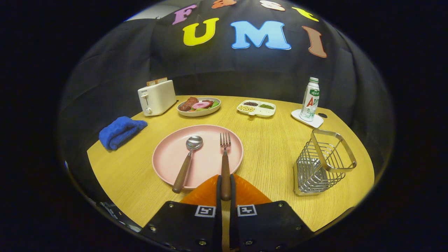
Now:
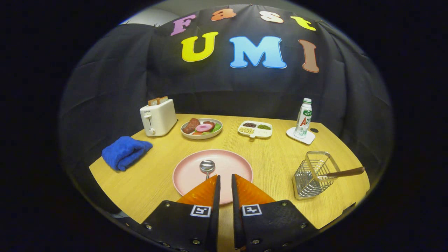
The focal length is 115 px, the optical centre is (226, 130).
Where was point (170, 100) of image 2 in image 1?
[170, 81]
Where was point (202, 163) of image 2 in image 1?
[189, 139]
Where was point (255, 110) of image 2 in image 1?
[259, 91]
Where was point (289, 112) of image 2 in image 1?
[295, 95]
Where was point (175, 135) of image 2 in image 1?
[172, 114]
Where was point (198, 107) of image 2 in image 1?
[200, 88]
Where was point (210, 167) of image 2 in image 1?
[197, 143]
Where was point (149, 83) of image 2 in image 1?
[152, 68]
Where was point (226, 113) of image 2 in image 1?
[229, 94]
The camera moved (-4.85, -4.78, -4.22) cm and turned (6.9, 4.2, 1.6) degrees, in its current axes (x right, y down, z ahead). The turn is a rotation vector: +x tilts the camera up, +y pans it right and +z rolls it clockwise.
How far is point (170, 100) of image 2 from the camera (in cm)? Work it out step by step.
Match in image 1: (170, 81)
Lens distortion: too large to triangulate
Depth ≈ 59.7 cm
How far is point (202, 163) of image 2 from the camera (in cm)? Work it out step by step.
Match in image 1: (189, 139)
Lens distortion: too large to triangulate
Depth ≈ 32.5 cm
